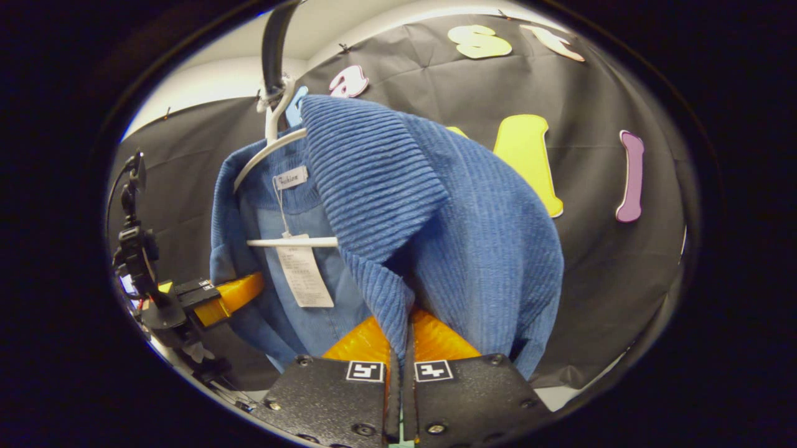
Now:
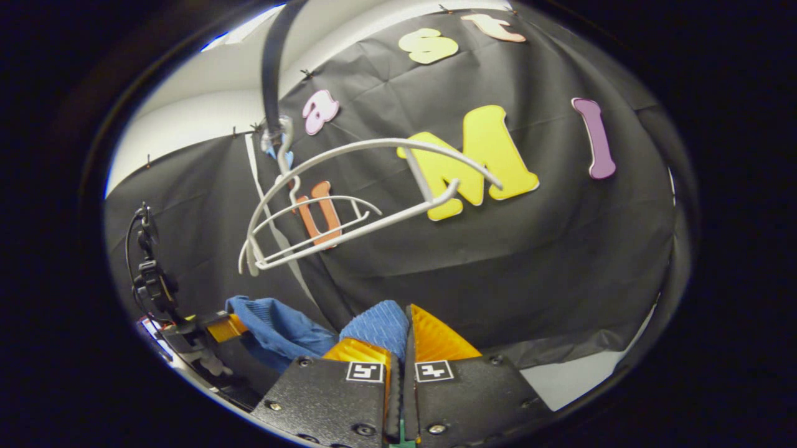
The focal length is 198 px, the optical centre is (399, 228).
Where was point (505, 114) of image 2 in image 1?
[547, 129]
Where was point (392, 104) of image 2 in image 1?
[426, 91]
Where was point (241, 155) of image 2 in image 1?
[258, 118]
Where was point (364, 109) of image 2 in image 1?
[394, 91]
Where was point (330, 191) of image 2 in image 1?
hidden
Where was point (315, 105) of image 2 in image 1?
[344, 79]
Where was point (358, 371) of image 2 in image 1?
on the gripper
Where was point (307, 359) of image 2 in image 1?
on the gripper
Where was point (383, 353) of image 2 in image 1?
on the gripper
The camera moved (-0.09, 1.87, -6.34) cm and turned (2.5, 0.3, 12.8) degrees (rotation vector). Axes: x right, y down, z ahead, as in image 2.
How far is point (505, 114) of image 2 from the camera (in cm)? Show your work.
Same point in image 1: (547, 129)
Lens distortion: too large to triangulate
Depth ≈ 39.9 cm
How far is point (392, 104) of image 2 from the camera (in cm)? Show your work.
Same point in image 1: (426, 91)
Lens distortion: too large to triangulate
Depth ≈ 54.1 cm
